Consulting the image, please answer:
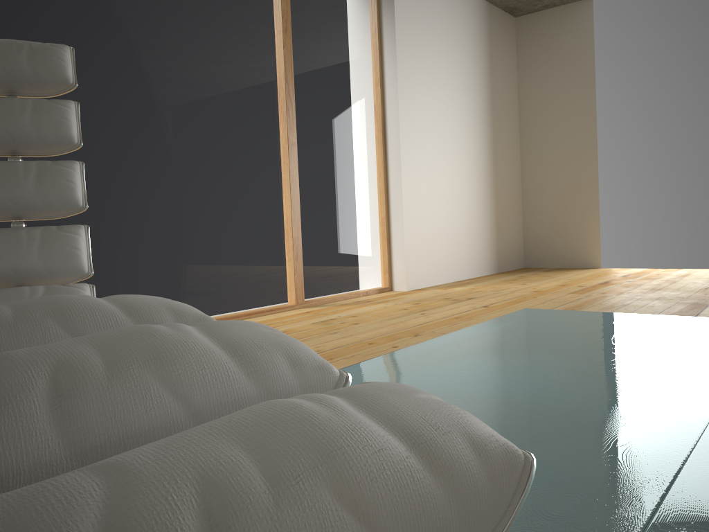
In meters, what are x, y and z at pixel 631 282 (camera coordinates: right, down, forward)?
(1.97, 0.25, 4.37)

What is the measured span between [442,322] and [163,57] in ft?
6.22

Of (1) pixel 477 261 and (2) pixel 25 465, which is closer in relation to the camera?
(2) pixel 25 465

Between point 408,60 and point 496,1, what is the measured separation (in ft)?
5.29

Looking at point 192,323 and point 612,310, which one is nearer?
point 192,323

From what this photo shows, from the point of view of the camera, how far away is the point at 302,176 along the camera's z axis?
3.81m

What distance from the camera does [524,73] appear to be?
5967 millimetres

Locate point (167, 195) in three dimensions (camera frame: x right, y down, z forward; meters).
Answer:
(-0.93, -0.26, 3.04)

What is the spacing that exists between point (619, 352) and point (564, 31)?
14.4 ft

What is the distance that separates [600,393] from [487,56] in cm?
439

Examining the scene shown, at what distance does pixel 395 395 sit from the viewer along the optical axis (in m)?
0.36

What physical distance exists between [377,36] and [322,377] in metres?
4.29

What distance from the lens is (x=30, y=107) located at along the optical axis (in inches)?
54.7

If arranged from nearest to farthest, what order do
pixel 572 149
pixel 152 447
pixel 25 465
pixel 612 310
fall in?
pixel 152 447 < pixel 25 465 < pixel 612 310 < pixel 572 149

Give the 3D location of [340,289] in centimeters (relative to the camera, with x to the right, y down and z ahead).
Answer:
(-9, 28, 409)

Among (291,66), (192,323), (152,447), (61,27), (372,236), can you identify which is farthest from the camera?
(372,236)

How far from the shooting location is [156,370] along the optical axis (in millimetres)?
382

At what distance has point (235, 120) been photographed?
11.1ft

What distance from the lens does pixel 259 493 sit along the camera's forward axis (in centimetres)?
25

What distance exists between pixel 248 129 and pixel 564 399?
2.42m

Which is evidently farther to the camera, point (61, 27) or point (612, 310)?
point (612, 310)

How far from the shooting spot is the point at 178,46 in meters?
3.11

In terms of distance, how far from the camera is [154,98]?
2995 mm
